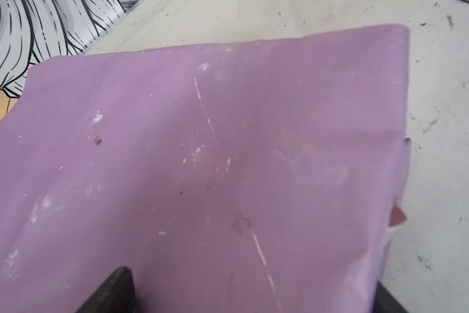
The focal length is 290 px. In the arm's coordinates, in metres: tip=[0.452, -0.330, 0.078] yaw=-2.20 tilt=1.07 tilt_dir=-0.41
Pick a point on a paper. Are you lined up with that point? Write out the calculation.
Paper: at (197, 161)
Where the gripper would land if lowered vertically: (240, 288)
Offset right in the image ≈ -0.013 m
Offset up in the image ≈ 0.038 m
Image right, in the arm's axes = (cos(yaw), sin(yaw)) = (cos(-2.20), sin(-2.20)) = (-0.589, -0.808)
Image up, in the arm's axes = (-sin(yaw), cos(yaw)) = (0.808, -0.589)
Move = offset right * image right + offset up * image up = -0.013 * (-0.589, -0.808) + 0.038 * (0.808, -0.589) = (0.038, -0.012) m
Goal = tip + move = (0.452, -0.330) + (0.038, -0.012) = (0.490, -0.342) m
Distance to move = sqrt(0.038^2 + (-0.012)^2) = 0.040 m
Lined up (within 0.02 m)? 0.040 >= 0.02, so no
